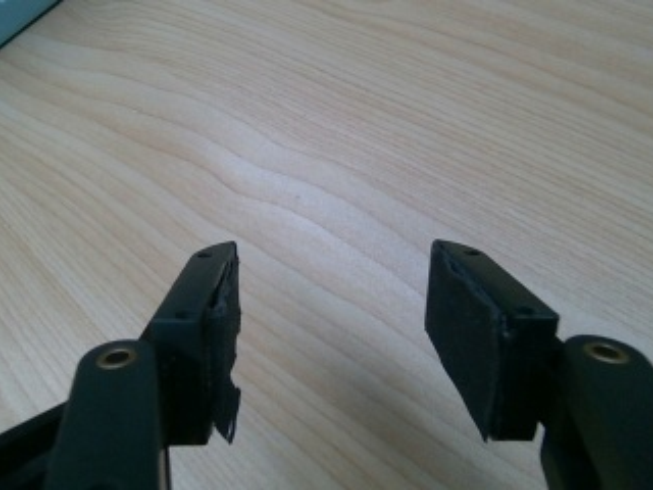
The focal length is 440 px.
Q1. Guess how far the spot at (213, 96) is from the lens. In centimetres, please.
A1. 19.8 cm

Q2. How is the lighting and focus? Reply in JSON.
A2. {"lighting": "soft, with a pale sheen on the surface", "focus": "slightly soft"}

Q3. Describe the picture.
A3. Two black gripper fingers are open above a light wood-grain surface, with a bit of a blue-grey object showing in the top-left corner.

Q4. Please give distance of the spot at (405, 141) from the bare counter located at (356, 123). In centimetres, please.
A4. 2.2 cm

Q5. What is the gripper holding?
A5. Nothing; it's open and empty

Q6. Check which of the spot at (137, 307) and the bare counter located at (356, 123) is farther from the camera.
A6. the bare counter located at (356, 123)

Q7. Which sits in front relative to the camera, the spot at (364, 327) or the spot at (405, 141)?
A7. the spot at (364, 327)

